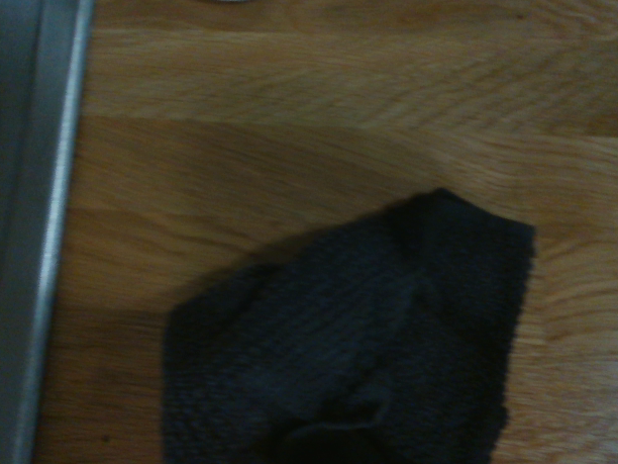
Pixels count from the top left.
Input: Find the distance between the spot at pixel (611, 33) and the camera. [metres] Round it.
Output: I'd estimate 0.30 m.
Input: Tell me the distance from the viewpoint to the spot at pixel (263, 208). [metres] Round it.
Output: The depth is 0.30 m.
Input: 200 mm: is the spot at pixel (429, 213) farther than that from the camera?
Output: yes
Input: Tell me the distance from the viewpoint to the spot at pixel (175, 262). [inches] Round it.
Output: I'd say 12 in.
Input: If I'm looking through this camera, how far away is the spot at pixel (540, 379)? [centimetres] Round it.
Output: Close to 28 cm.
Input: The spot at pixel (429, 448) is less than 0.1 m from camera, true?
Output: no
